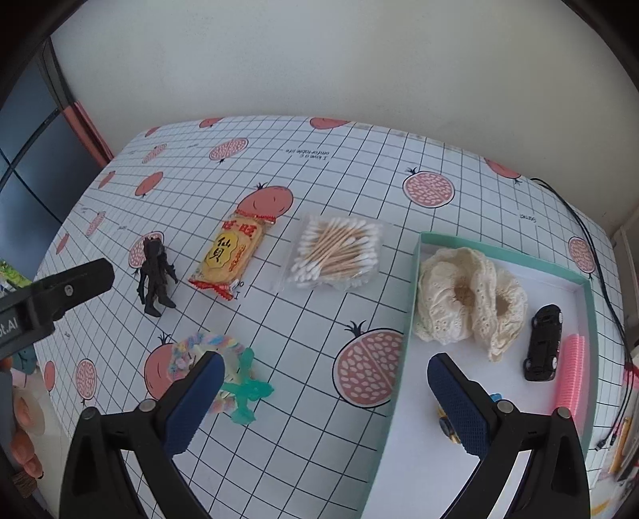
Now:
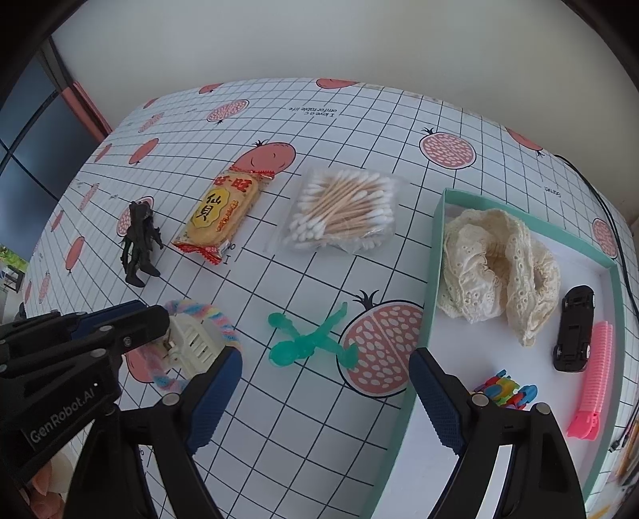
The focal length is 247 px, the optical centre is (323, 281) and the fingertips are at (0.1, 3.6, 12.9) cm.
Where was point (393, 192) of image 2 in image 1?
[377, 236]
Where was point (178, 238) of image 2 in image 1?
[193, 276]
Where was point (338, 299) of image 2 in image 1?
[332, 329]
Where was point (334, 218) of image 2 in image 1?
[328, 261]
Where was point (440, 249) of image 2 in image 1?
[415, 286]
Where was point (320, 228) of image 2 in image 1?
[317, 271]
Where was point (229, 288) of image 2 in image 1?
[240, 320]
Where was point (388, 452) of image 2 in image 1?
[377, 452]
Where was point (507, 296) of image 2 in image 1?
[472, 322]
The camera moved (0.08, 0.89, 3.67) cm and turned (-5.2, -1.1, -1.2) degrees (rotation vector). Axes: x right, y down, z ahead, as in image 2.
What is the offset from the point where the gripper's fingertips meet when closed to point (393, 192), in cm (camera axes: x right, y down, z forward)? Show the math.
Match in image 1: (377, 236)
Lens distortion: too large to triangulate
Depth ≈ 16.6 cm
Right of the camera ≈ 5.0 cm
Down from the camera ≈ -6.5 cm
From the fingertips = (right, down, depth) − fingertips = (5.0, -6.5, 16.6) − (0.1, 3.6, 12.9) = (4.9, -10.1, 3.7) cm
Would closing now pinch that exact spot? no
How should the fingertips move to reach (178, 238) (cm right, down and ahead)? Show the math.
Match in image 1: (193, 276)
Lens distortion: too large to triangulate
Depth ≈ 17.7 cm
Right of the camera ≈ -12.1 cm
Down from the camera ≈ -3.6 cm
From the fingertips = (right, down, depth) − fingertips = (-12.1, -3.6, 17.7) − (0.1, 3.6, 12.9) = (-12.2, -7.2, 4.8) cm
Would closing now pinch that exact spot? no
